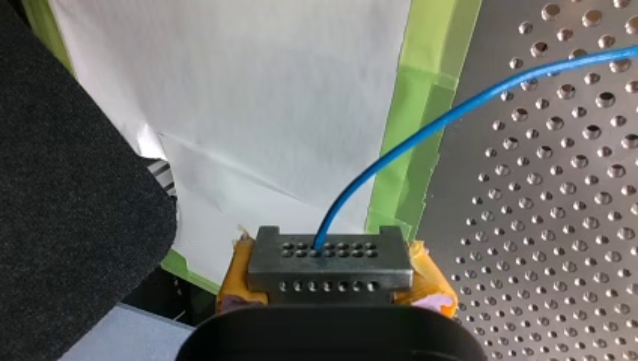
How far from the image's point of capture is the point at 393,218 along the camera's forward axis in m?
0.37

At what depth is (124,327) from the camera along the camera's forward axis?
1.917 feet

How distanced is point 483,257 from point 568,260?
5.7 cm

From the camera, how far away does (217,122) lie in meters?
0.44

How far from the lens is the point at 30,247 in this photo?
1.451 feet

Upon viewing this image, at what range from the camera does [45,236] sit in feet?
1.49

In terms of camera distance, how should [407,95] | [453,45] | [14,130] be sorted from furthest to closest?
1. [14,130]
2. [407,95]
3. [453,45]

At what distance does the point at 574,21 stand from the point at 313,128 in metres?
0.20

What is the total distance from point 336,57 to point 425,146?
8.9 cm

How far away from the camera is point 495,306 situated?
0.37m

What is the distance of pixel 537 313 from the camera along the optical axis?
0.35m

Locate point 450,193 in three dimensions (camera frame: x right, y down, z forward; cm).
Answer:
(9.4, 0.0, 33.0)

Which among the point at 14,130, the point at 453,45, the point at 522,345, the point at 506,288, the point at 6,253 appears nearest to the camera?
the point at 453,45

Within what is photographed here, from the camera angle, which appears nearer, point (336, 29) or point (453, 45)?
point (453, 45)

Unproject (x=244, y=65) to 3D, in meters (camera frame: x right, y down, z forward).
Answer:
(-0.064, -0.107, 0.379)

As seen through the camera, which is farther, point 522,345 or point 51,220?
point 51,220

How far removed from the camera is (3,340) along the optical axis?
1.362ft

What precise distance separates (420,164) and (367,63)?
0.08m

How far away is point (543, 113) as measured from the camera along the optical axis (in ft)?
0.88

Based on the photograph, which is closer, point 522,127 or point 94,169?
point 522,127

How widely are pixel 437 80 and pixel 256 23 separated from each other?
0.482ft

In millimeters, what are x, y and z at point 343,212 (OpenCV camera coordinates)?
(20, 17, 396)

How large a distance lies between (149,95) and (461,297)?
1.202ft
